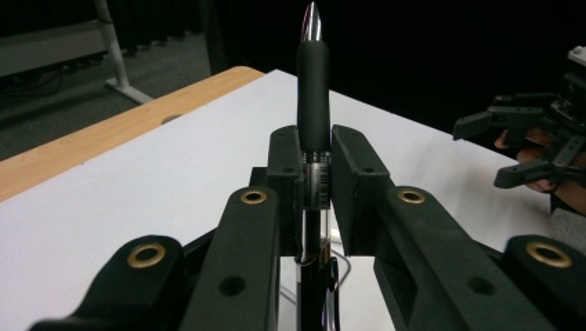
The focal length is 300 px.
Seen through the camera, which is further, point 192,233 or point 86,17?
point 86,17

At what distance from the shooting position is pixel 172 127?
43.4cm

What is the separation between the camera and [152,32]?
2.241m

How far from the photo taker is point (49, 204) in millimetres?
310

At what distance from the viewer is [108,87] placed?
5.829 feet

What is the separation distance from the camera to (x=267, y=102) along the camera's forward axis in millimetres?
514

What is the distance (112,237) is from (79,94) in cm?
181.4

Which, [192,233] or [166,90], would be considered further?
[166,90]

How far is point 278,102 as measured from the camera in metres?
0.517

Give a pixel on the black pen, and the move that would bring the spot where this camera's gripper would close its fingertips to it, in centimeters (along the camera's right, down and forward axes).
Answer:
(313, 88), offset (-0.3, -3.6, 0.2)

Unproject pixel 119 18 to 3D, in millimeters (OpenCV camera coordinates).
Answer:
(-1153, -982, 1988)

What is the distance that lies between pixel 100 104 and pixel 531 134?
1.885 meters

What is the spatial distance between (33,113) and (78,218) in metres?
1.665

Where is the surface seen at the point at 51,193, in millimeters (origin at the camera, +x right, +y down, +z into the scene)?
(-260, 31, 322)

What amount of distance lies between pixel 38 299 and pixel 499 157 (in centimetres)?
57.7

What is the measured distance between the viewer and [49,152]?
39.4cm

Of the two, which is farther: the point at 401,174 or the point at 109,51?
the point at 109,51

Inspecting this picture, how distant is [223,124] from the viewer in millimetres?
452
